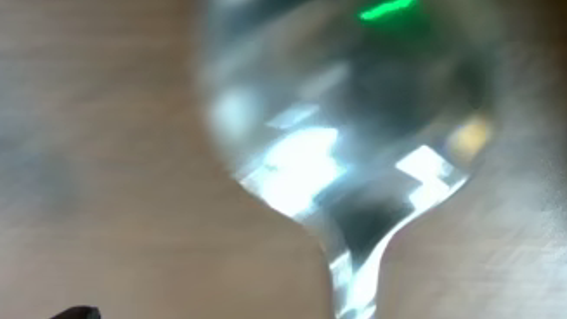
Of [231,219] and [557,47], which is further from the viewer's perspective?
[231,219]

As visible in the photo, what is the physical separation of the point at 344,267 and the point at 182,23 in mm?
56

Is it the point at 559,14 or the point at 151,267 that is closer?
the point at 559,14

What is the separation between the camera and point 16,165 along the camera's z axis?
0.110 meters

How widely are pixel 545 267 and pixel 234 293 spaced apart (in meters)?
0.064

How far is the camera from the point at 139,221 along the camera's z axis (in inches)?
4.51

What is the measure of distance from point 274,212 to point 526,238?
0.157ft

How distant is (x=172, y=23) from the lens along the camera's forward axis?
0.087 metres

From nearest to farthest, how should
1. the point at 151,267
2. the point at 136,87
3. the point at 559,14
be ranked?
the point at 559,14, the point at 136,87, the point at 151,267

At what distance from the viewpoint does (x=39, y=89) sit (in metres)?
0.099

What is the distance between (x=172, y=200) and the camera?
0.360 ft

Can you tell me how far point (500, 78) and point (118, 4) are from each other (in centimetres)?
5.9

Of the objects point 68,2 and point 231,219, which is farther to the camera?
point 231,219

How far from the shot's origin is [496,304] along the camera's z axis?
0.114 meters

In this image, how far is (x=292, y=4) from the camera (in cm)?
7.9

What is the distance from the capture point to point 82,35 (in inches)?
3.59

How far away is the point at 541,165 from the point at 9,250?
10.6 centimetres

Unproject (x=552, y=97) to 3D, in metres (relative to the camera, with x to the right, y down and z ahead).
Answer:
(0.043, -0.010, 0.084)

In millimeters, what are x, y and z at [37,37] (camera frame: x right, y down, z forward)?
(-38, -19, 93)

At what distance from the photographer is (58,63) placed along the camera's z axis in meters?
0.095

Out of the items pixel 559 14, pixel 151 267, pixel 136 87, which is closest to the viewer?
pixel 559 14

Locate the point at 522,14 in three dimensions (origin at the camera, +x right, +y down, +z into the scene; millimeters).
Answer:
(35, -21, 76)
